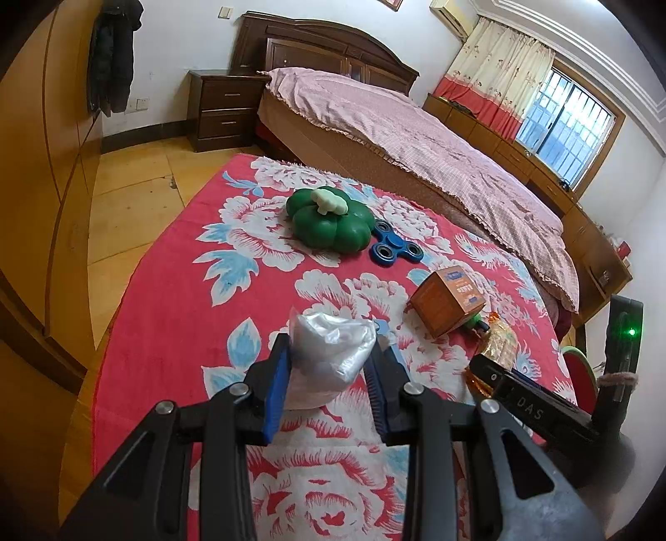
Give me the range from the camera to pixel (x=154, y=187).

Maybe 100.8 centimetres.

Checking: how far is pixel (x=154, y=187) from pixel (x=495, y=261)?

roughly 139.2 centimetres

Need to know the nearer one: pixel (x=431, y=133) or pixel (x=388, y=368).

Pixel (x=388, y=368), by the look of it.

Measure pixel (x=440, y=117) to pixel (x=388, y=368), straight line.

Roughly 356.4 centimetres in a straight line.

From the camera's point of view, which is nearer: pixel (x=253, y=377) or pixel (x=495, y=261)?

Pixel (x=253, y=377) sits closer.

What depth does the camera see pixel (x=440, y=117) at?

Around 262.5 centimetres.

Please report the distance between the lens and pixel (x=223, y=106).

Close to 118.2 centimetres.

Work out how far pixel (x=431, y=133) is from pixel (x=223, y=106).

They're about 132.2 centimetres apart.

